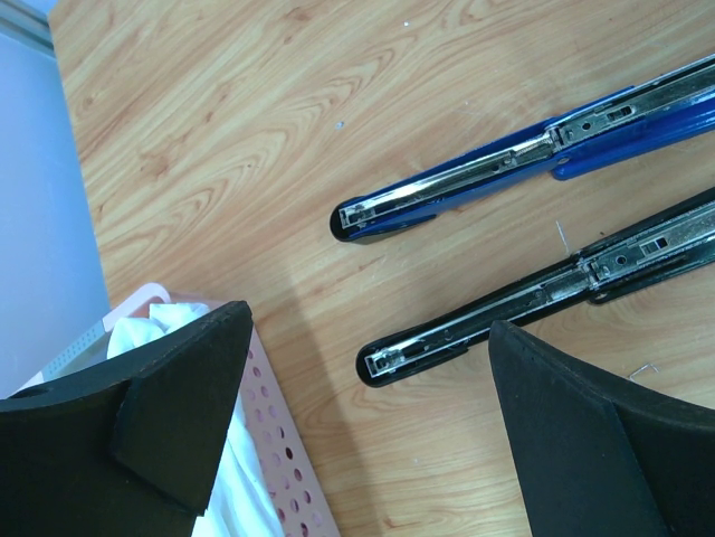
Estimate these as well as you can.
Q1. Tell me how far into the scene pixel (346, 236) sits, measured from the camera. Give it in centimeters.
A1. About 28.1 centimeters

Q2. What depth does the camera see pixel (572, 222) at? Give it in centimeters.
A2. About 24.9 centimeters

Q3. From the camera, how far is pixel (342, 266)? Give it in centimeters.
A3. About 31.4 centimeters

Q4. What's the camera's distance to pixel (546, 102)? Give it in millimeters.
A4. About 260 millimeters

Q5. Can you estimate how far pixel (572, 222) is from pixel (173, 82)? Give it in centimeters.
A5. About 37.1 centimeters

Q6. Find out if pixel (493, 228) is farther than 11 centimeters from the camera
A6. Yes

